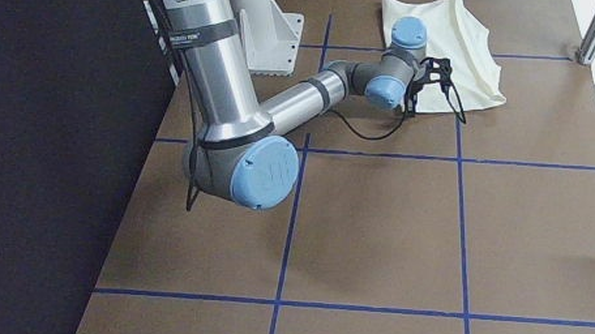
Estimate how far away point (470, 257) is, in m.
1.082
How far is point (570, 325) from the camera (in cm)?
99.5
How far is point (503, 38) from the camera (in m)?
1.504
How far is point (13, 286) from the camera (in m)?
0.862
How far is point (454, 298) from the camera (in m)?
1.028
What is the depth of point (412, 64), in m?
1.015
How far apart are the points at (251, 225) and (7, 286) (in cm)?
46.1
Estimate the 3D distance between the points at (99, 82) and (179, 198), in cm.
31.3
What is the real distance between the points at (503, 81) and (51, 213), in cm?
115.4
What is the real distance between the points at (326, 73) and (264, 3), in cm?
42.7
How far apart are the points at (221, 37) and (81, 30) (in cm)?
52.7
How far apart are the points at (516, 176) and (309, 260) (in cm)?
55.2
